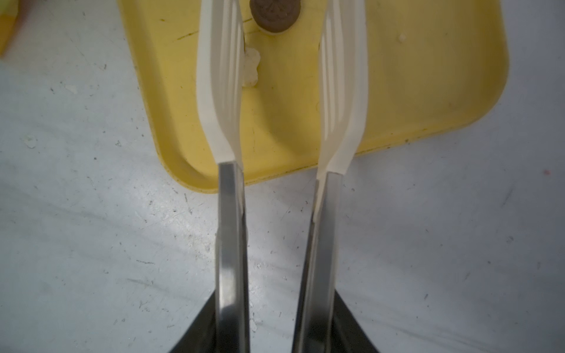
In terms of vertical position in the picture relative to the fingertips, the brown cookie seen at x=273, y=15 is further up.
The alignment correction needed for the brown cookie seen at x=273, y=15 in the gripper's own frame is 2mm left and 117mm up.
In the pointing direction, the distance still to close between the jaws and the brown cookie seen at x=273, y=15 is 89mm.
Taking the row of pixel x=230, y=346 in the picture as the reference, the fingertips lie above it.
